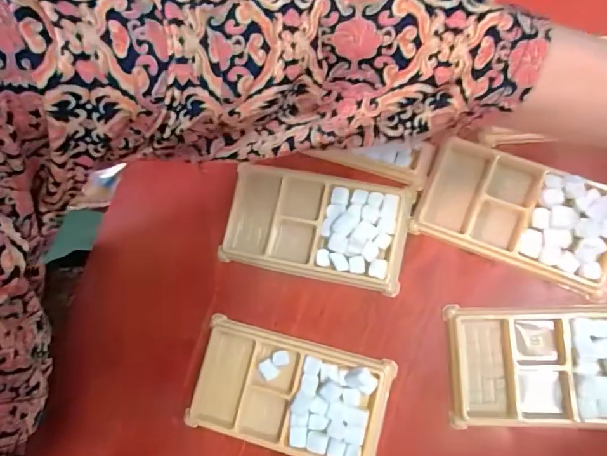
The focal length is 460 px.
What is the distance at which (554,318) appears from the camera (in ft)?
0.98

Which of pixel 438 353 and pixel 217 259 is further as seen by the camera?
pixel 217 259

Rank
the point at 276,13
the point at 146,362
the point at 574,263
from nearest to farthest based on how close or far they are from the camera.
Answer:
the point at 276,13 < the point at 574,263 < the point at 146,362

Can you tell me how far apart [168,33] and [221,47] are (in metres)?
0.02

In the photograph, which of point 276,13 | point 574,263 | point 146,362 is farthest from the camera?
point 146,362

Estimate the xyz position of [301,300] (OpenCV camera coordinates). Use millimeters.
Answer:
(-1, 54, 345)

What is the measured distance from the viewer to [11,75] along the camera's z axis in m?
0.17

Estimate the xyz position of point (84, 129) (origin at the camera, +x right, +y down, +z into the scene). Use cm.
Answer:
(-9.4, -4.2, 20.2)

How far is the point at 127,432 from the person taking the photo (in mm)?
355

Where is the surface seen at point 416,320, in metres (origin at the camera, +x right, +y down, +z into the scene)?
(0.081, 0.066, 0.328)

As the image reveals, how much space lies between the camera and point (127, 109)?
197 millimetres

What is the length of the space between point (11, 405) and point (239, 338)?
0.14 metres

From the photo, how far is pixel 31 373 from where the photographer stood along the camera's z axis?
26.2 centimetres

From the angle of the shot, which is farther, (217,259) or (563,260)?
(217,259)

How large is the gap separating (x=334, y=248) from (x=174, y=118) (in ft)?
0.54

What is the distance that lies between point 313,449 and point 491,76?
256mm

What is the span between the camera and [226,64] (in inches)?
7.86

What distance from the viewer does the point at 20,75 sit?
0.576ft

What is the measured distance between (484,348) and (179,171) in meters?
0.27

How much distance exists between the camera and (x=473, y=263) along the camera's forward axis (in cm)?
32.8

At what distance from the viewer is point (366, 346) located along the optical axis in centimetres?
33.1

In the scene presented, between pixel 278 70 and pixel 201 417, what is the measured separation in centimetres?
24.8

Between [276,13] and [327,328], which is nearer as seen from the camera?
[276,13]
